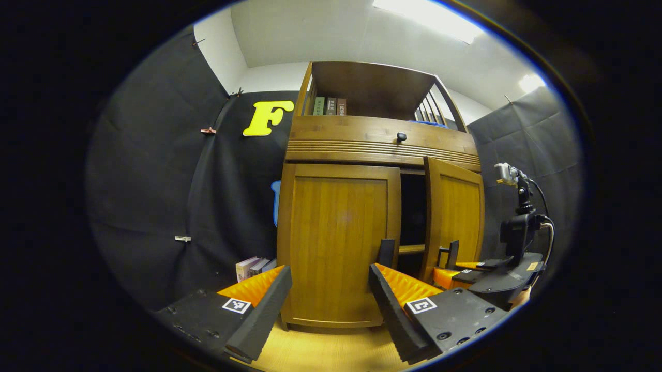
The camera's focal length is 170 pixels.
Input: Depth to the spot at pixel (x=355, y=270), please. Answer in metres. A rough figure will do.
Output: 0.34 metres
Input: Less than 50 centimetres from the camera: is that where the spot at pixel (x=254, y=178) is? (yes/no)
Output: No
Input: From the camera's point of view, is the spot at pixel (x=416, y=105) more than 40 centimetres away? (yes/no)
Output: Yes
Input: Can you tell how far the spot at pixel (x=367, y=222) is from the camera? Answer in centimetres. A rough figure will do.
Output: 36 centimetres
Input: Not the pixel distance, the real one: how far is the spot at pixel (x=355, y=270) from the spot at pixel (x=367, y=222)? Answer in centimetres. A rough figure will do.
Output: 13 centimetres
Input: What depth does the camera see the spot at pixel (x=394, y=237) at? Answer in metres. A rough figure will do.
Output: 0.35 metres
